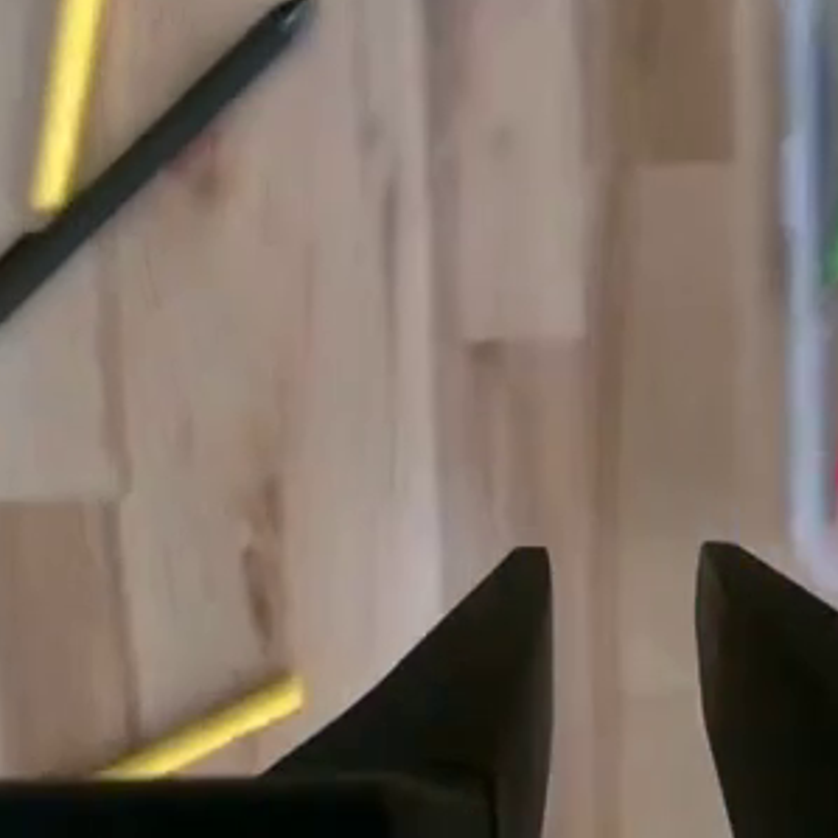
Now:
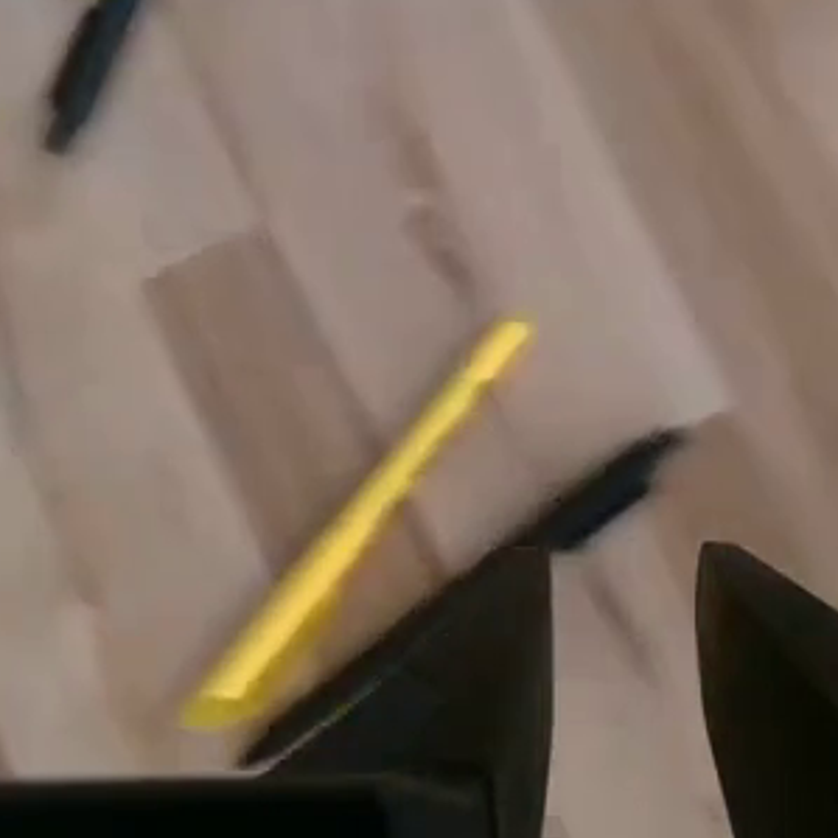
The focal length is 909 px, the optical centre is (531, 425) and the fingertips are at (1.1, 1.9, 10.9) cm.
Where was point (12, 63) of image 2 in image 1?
out of view
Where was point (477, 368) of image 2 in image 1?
[245, 716]
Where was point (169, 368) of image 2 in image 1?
out of view
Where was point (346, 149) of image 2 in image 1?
[212, 465]
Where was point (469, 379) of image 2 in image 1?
[234, 723]
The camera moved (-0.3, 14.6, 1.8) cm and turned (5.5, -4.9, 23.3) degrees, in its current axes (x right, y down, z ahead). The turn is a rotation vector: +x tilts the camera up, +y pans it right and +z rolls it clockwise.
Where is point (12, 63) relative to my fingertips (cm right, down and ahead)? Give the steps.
Same point in image 1: out of view, so can't triangulate
Depth by eye ≈ 25.8 cm
Right of the camera ≈ -14.9 cm
Down from the camera ≈ -10.4 cm
Offset = (right, down, depth) - fingertips = (-14.9, -10.4, 25.8) - (1.1, 1.9, 10.9) = (-16.0, -12.3, 14.9) cm
Would closing now pinch that exact spot? no
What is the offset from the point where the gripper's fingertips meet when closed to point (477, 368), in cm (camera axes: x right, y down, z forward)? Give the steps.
Same point in image 1: (245, 716)
Lens distortion: small
Without the rotation = (245, 716) rotated by (-5.5, 4.9, -23.3) degrees = (474, 885)
Parallax in y = 885 - 368 = 517 px
Pixels from centre = 885 - 425 = 460 px
Depth = (focal length · move down - pixels from centre · move ahead) / parallax = (909 · 14.6 - 460 · 1.8) / 517 = (13271.4 - 828) / 517 = 12443.4 / 517 = 24.1 cm
Right of the camera = (x - centre x) · depth / focal length = (477 - 531) · 24.1 / 909 = -1.4 cm
Down from the camera = (y - centre y) · depth / focal length = (368 - 425) · 24.1 / 909 = -1.5 cm
Offset = (right, down, depth) - fingertips = (-1.4, -1.5, 24.1) - (1.1, 1.9, 10.9) = (-2.5, -3.4, 13.2) cm
Would closing now pinch that exact spot? no
